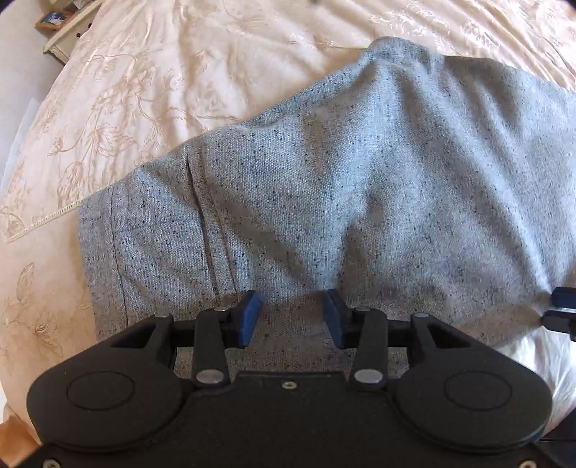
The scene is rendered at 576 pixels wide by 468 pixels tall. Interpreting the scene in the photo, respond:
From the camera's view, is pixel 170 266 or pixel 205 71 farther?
pixel 205 71

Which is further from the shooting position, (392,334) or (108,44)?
(108,44)

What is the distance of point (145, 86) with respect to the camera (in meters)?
0.248

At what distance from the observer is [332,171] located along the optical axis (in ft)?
0.530

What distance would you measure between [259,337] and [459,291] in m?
0.129

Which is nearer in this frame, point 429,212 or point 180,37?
point 429,212

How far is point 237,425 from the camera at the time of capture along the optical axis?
4.4 cm

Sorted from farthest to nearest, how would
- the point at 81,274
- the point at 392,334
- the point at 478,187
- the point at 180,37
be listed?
the point at 180,37 > the point at 81,274 > the point at 478,187 > the point at 392,334

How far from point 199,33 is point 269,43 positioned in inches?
4.71

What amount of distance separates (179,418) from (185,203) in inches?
6.05

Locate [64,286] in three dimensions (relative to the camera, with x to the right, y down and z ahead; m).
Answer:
(-0.244, 0.057, 0.207)

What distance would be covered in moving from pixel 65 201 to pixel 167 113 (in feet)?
0.540

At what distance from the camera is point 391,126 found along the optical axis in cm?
17.2

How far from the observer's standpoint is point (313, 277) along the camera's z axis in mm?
157

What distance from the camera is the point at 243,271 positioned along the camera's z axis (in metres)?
0.164

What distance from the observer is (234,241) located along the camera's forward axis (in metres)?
0.169

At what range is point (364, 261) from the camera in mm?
155

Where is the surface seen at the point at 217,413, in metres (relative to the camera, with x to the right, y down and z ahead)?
(-0.015, 0.039, 0.047)

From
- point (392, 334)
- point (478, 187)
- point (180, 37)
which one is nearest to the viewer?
point (392, 334)

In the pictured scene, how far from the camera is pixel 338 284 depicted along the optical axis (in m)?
0.154

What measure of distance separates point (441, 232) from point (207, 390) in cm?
16.2

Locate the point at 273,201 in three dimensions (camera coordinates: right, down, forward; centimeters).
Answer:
(-1.0, -2.0, 16.4)

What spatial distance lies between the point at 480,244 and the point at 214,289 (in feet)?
0.595
